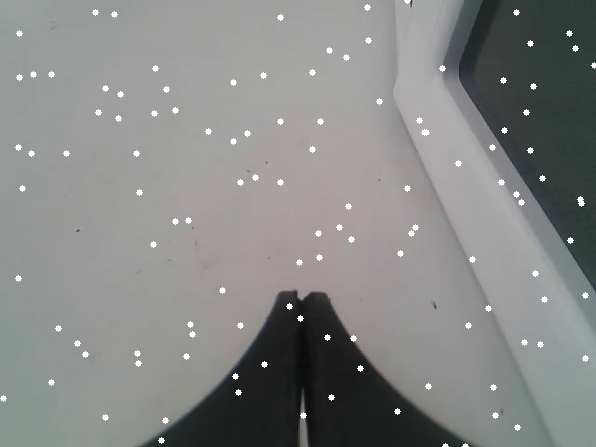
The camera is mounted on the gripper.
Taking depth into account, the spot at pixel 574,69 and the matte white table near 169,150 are 25 cm apart.
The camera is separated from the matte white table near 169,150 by 32 cm.
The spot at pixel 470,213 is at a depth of 25 cm.
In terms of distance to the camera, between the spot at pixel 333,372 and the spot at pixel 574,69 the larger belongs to the spot at pixel 574,69.
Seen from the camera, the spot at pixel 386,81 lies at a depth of 39 cm.
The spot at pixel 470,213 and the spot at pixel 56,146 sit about 28 cm from each other.
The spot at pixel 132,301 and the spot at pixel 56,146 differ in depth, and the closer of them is the spot at pixel 132,301.
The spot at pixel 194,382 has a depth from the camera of 22 cm.
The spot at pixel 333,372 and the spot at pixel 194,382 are 16 cm apart.
